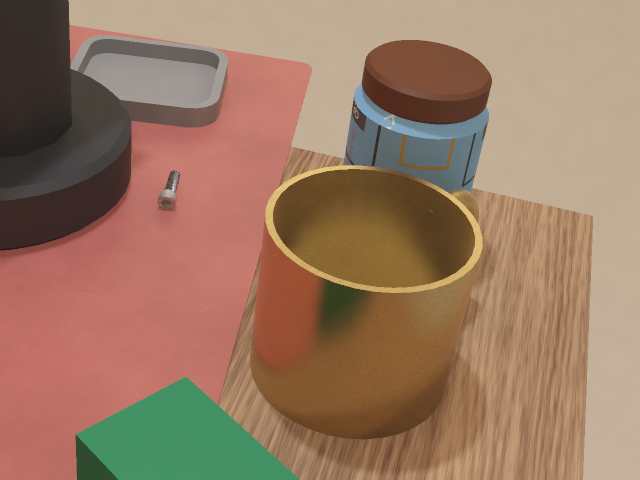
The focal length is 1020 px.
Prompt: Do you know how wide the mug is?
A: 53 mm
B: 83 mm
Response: B

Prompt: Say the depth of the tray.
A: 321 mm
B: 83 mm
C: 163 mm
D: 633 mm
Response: D

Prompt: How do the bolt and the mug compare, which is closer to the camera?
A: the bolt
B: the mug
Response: B

